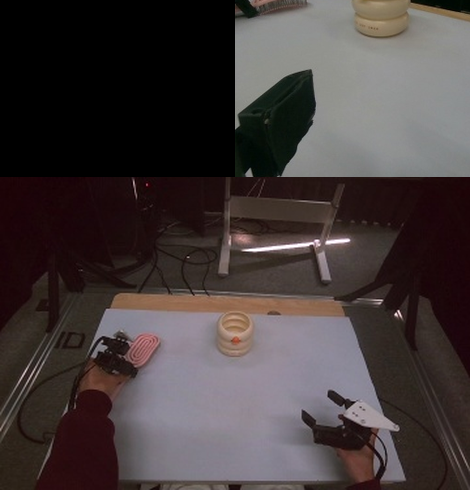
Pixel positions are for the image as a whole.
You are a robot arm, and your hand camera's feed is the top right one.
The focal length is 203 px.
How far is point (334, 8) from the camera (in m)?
0.478
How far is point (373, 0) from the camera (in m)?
0.313
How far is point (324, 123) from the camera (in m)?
0.202
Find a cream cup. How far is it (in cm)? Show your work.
Location: (381, 2)
Edges: (352, 2), (410, 2)
Apparent size = 410 - 352 = 58 px
Real size ≈ 9.5 cm
Distance = focal length · real size / apparent size = 203 · 9.5 / 58 = 33.2 cm
